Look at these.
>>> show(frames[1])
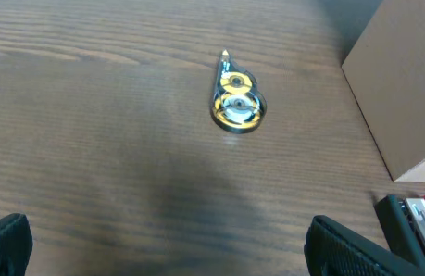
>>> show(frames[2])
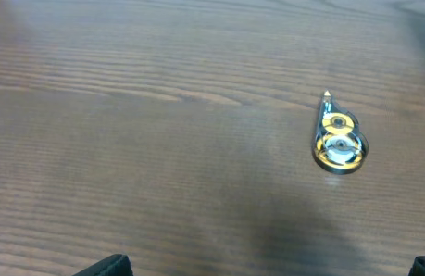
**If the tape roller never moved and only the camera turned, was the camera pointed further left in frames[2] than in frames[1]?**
yes

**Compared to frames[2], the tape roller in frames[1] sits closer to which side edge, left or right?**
left

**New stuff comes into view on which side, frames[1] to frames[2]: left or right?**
left

